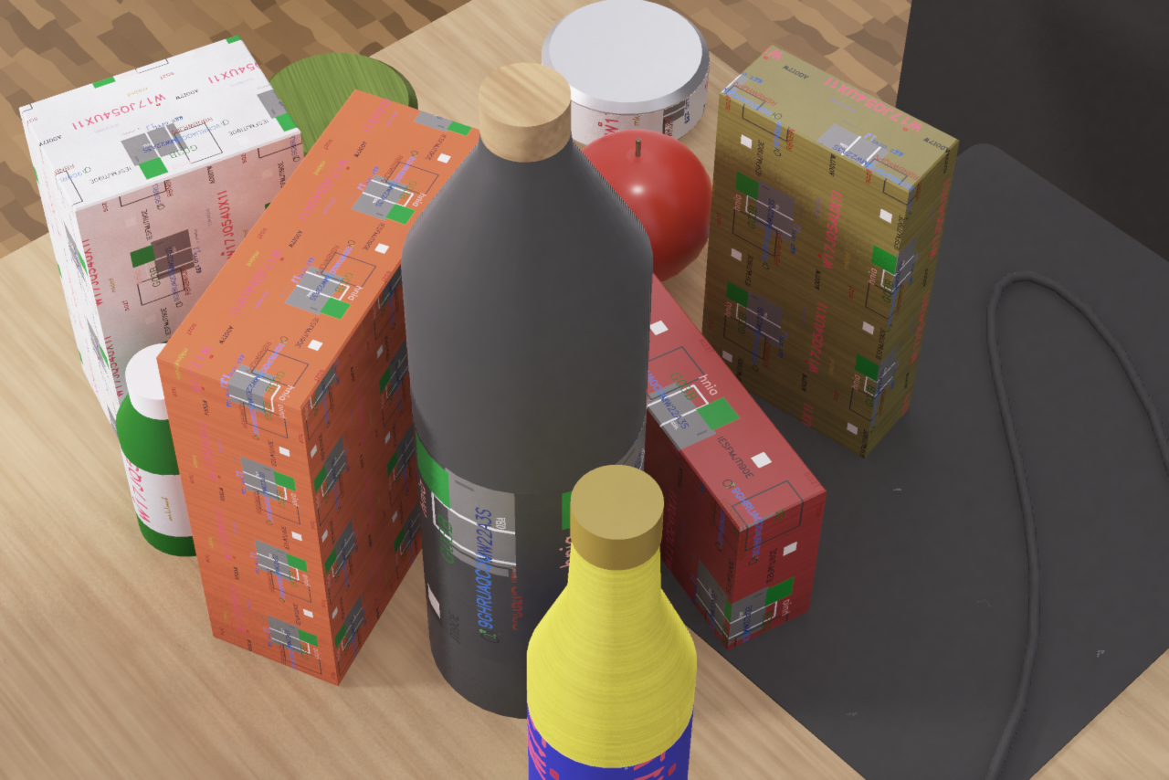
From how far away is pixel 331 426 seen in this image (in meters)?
0.862

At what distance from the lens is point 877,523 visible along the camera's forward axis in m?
1.026

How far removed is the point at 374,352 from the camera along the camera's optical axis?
880mm

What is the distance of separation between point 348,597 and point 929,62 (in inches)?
31.65

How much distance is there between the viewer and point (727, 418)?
95.1cm

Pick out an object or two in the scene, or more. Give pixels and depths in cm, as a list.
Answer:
- bottle (612,647): 77.9 cm
- can (629,68): 116.1 cm

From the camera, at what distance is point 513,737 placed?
0.956 metres

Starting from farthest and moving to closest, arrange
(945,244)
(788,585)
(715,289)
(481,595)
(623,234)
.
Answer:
(945,244)
(715,289)
(788,585)
(481,595)
(623,234)

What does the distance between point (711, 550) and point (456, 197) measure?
0.238 metres

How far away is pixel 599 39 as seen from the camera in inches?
46.25

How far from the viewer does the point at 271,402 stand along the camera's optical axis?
2.733 feet

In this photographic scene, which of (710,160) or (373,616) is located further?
(710,160)

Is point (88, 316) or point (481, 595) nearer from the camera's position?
point (481, 595)

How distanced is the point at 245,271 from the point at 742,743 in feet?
0.929

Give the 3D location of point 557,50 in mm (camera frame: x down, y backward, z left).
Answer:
(-171, -1169, 14)

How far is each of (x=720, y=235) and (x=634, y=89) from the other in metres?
0.167

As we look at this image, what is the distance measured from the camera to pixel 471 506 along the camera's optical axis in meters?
0.856

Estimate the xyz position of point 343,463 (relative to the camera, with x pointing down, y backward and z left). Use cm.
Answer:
(2.8, -88.8, 9.2)
